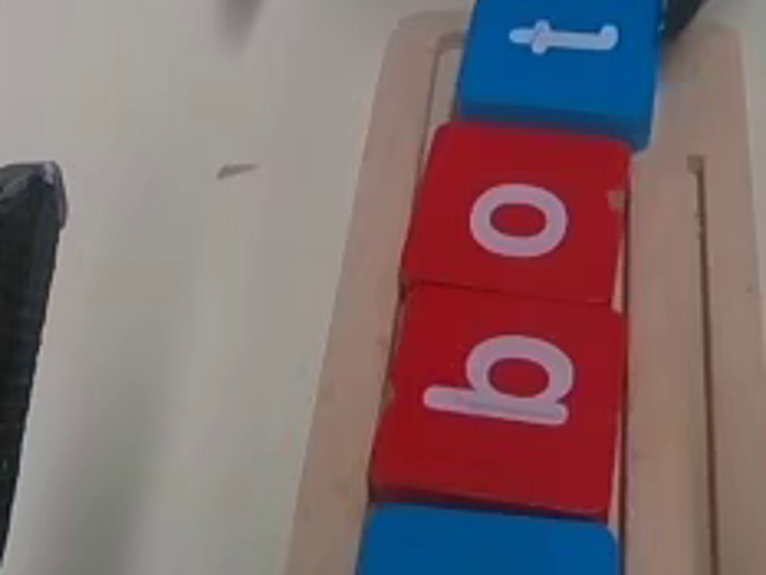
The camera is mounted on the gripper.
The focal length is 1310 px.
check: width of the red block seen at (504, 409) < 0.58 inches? No.
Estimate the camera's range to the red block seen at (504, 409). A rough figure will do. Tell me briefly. It's 7 inches away.
